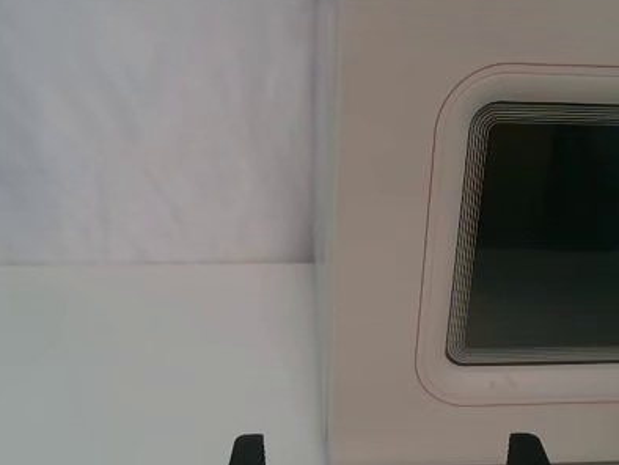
What is the distance between the camera and the surface at <567, 319>? Tell me briefly. -> The z-distance from the camera to the surface at <567, 319> is 28.5cm.
How far off is the surface at <569, 261> from whoever took this picture? Tell me briefly. -> Looking through the camera, the surface at <569, 261> is about 27.4cm away.
How far does the camera sit from the door located at <385, 178>? Tell me briefly. -> The z-distance from the camera to the door located at <385, 178> is 24.9cm.
From the camera, how far is the surface at <189, 132>? Tell me briefly. -> The range from the camera to the surface at <189, 132> is 53.5cm.
